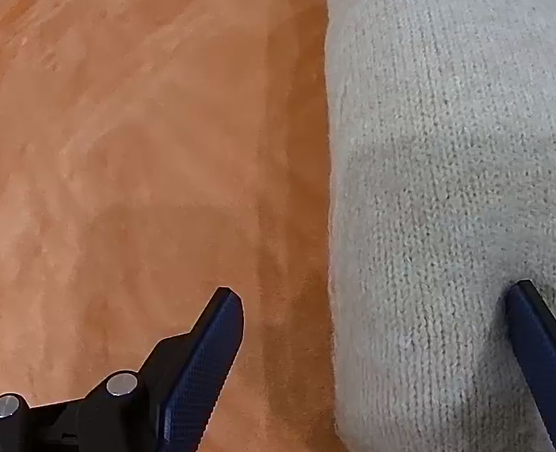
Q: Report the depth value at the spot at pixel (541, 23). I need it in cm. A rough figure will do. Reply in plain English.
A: In camera coordinates, the spot at pixel (541, 23) has a depth of 11 cm.
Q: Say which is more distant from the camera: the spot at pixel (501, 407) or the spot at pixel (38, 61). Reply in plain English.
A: As for the spot at pixel (501, 407) and the spot at pixel (38, 61), the farther away is the spot at pixel (38, 61).
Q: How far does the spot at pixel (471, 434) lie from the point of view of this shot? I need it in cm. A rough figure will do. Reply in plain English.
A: In this image, the depth of the spot at pixel (471, 434) is roughly 9 cm.
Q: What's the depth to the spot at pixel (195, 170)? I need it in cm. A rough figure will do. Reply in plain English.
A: The distance between the lens and the spot at pixel (195, 170) is 21 cm.
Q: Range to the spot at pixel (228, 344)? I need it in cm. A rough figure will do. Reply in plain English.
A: The camera is separated from the spot at pixel (228, 344) by 11 cm.
